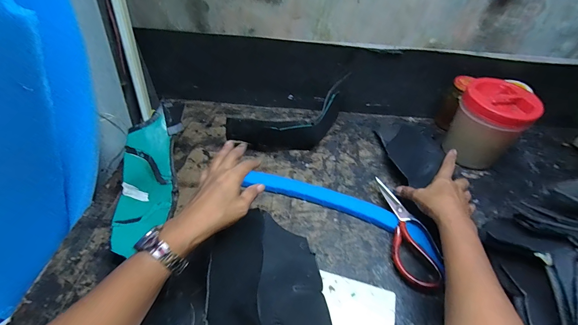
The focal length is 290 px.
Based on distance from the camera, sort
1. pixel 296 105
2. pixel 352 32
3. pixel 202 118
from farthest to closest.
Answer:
pixel 296 105 → pixel 202 118 → pixel 352 32

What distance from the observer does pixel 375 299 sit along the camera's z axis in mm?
385

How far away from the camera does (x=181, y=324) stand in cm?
38.5

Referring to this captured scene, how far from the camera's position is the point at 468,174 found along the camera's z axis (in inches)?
22.35

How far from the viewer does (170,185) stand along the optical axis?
1.698ft

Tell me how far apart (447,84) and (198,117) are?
58.5 centimetres

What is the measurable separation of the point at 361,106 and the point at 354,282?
0.453m

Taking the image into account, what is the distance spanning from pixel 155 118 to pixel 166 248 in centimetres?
31.4

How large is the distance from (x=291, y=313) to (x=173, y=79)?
25.38 inches

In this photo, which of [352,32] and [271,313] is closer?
[271,313]

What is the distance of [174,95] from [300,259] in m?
0.577

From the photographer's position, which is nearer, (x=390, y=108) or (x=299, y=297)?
(x=299, y=297)

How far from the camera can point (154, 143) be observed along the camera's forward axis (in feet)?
1.667

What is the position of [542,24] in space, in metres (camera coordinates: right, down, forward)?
(0.492, -0.268, 0.554)

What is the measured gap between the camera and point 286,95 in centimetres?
74.3

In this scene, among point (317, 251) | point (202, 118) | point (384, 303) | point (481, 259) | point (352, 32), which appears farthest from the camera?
point (202, 118)

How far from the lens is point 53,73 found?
384 millimetres

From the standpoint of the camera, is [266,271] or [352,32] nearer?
[266,271]

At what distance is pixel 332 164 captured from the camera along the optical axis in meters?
0.582

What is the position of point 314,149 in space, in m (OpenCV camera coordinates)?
(0.054, -0.027, 0.611)

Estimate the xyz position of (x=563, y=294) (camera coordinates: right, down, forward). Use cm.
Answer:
(26.8, 12.9, 27.9)

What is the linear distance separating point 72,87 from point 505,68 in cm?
86.6

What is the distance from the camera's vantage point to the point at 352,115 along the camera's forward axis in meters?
0.696
